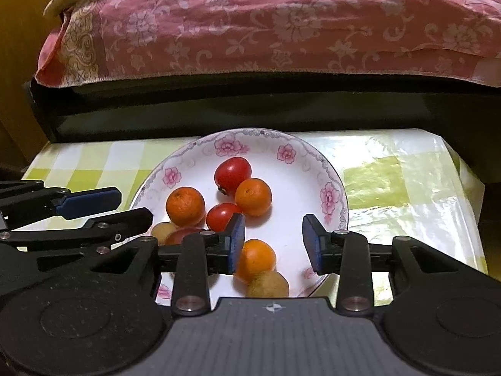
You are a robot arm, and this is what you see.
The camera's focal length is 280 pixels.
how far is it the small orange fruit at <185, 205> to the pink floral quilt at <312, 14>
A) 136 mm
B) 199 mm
B) 199 mm
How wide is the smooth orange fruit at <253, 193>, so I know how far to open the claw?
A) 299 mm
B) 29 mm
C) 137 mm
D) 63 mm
B) 29 mm
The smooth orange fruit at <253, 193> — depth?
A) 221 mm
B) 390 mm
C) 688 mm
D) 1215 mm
A) 221 mm
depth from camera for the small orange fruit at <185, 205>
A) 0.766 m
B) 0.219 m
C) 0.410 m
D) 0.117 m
B) 0.219 m
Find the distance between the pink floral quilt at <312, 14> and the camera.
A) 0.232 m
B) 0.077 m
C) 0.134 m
A) 0.232 m
